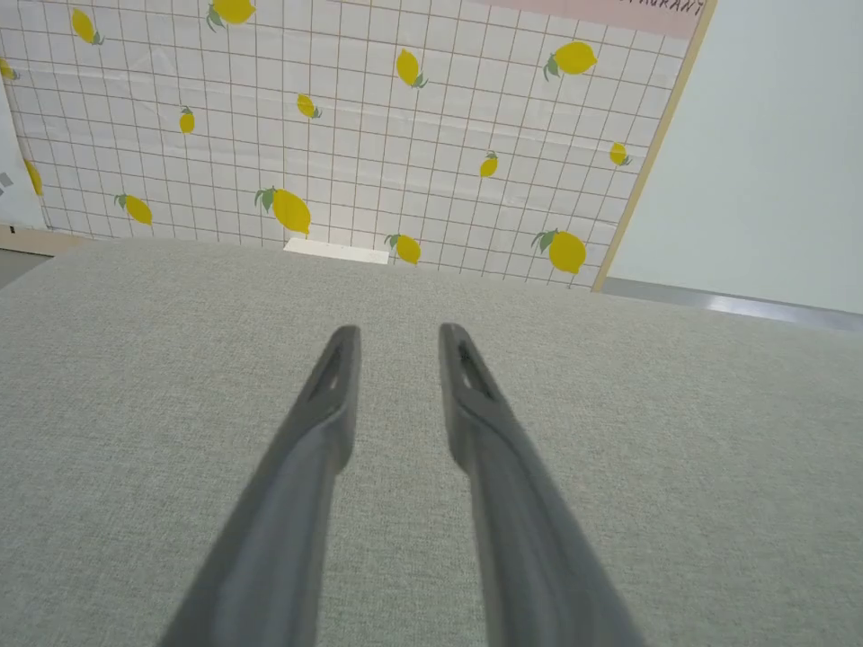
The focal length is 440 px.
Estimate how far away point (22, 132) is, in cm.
89.7
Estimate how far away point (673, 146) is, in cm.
97.6
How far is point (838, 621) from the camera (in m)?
0.18
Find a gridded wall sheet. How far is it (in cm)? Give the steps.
Location: (425, 128)
Opposite edges: (9, 90), (645, 157)
Span in pixels = √((645 - 9)² + (157 - 90)²) = 640 px
Real span ≈ 126.2 cm
Distance from the camera = focal length × real span / span in pixels = 440 × 126.2 / 640 = 86.8 cm
